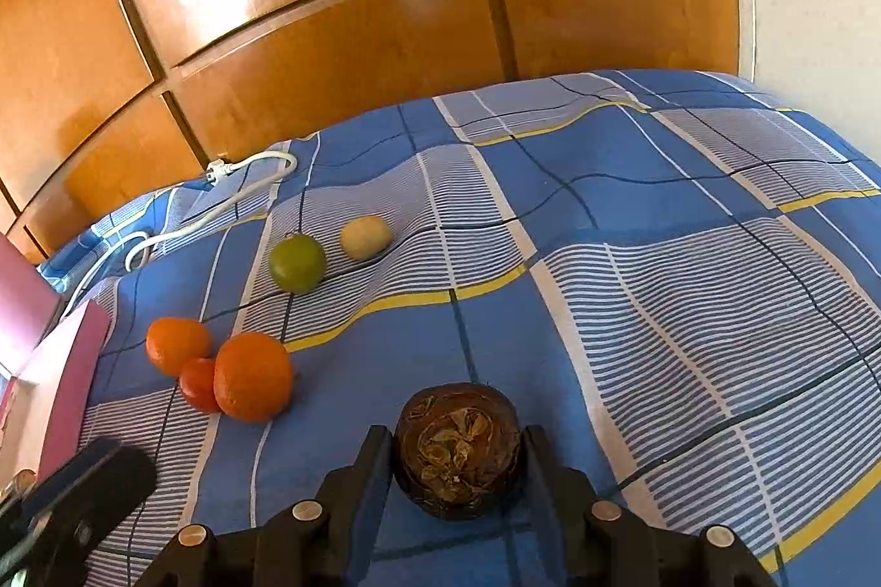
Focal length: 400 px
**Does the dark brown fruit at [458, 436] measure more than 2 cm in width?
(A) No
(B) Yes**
(B)

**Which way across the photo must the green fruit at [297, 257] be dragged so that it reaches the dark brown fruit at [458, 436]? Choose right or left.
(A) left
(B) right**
(B)

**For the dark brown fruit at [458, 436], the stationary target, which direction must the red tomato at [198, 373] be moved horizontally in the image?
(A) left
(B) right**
(B)

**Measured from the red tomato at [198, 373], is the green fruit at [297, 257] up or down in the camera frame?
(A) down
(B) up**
(B)

